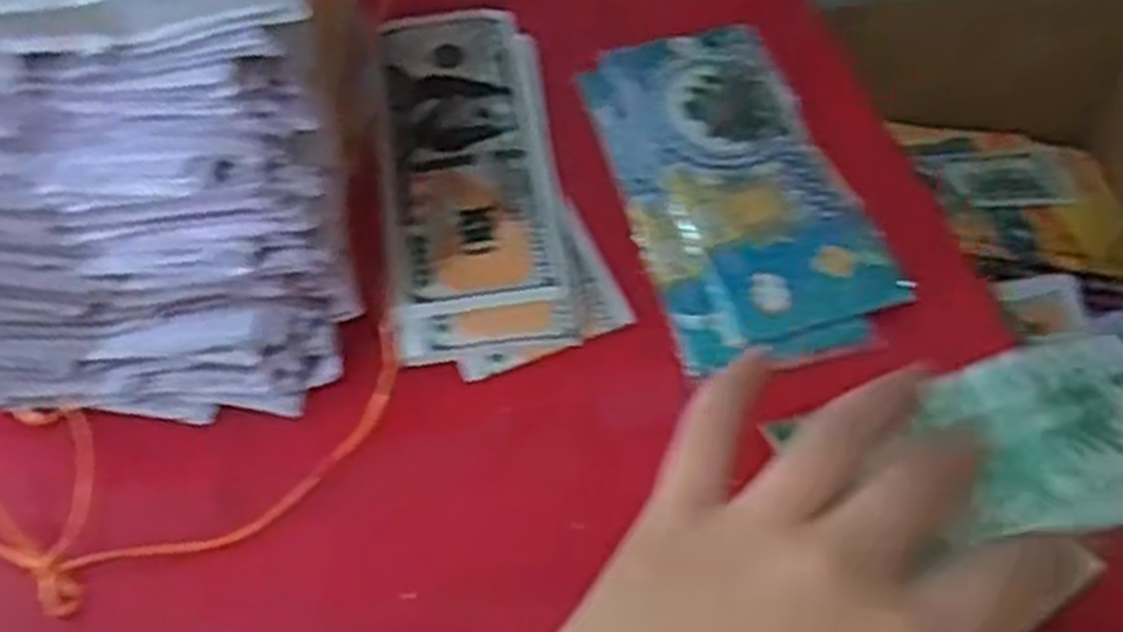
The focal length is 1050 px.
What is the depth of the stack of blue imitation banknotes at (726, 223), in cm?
39.6
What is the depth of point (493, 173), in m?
0.399
